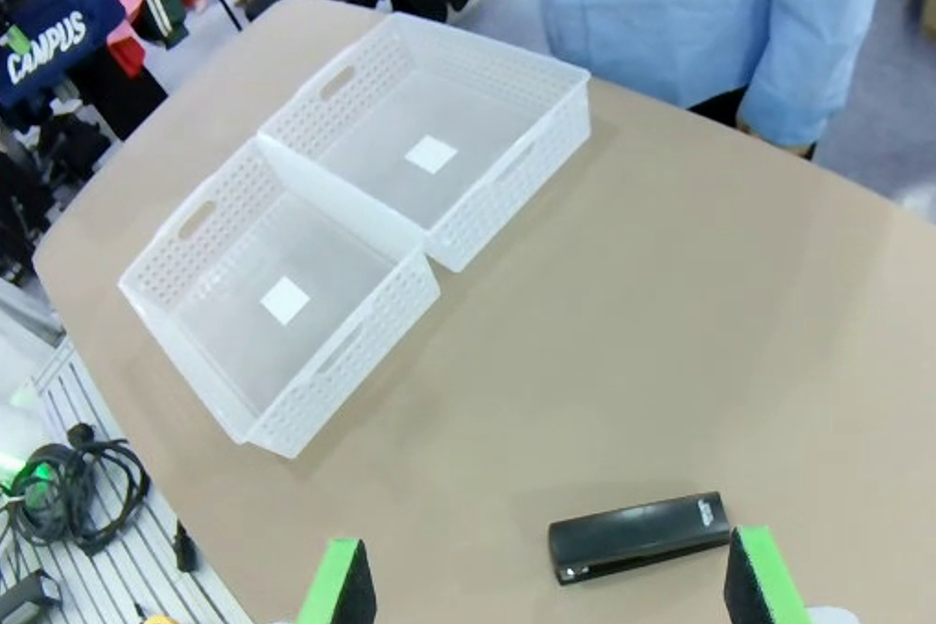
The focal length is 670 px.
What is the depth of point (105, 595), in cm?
67.2
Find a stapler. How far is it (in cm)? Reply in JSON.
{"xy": [643, 536], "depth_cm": 40.2}
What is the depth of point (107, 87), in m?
1.57
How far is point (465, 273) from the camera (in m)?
0.58
